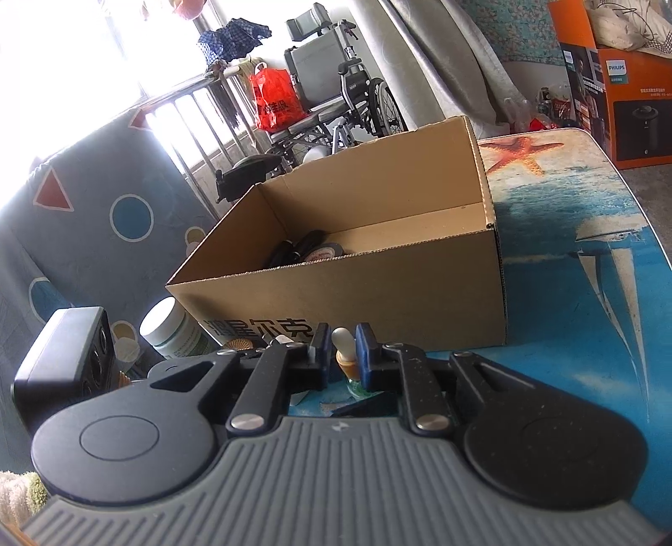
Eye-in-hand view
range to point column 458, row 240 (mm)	165
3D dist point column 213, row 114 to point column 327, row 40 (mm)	829
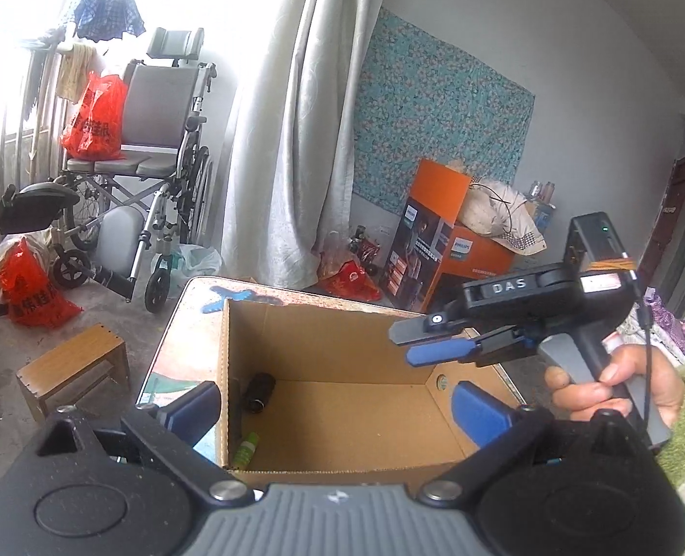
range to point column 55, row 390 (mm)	599
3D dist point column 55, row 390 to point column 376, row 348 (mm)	722
